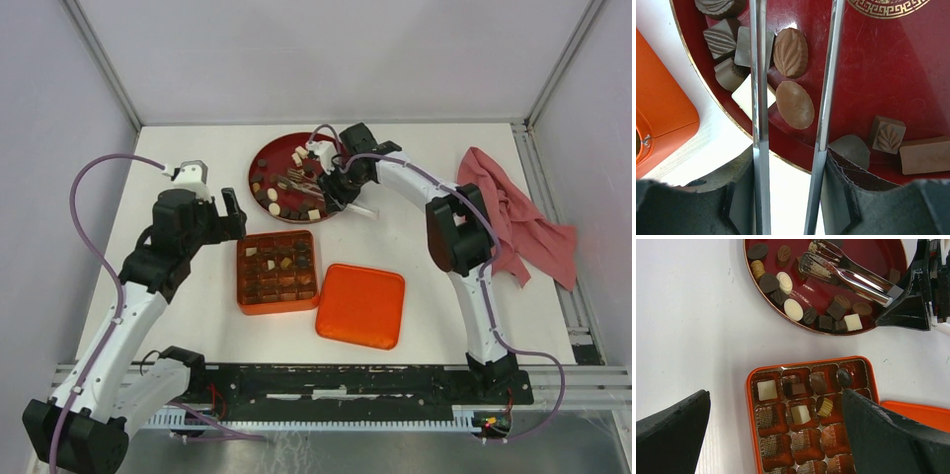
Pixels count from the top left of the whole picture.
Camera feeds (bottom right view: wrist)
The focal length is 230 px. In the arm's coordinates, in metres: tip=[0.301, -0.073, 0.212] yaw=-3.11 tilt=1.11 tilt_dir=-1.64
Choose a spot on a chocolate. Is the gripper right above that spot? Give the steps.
Chocolate: pixel (793, 309)
Going straight down, the gripper lands at: (754, 404)
Error right in the picture ≈ 0.062 m
Error up in the picture ≈ 0.151 m
Picture right, in the arm's axes = (cos(yaw), sin(yaw)) = (cos(-3.11), sin(-3.11)) = (-1.000, -0.032)
Picture up, in the arm's axes = (-sin(yaw), cos(yaw)) = (0.032, -1.000)
Move = error right × picture right + error up × picture up = 0.062 × (-1.000, -0.032) + 0.151 × (0.032, -1.000) = (-0.057, -0.153) m
Target = tip + move = (0.301, -0.073) + (-0.057, -0.153) = (0.244, -0.226) m
Distance to move = √((-0.057)² + (-0.153)²) = 0.163 m
Lined up (within 0.02 m)? 0.163 ≥ 0.02, so no
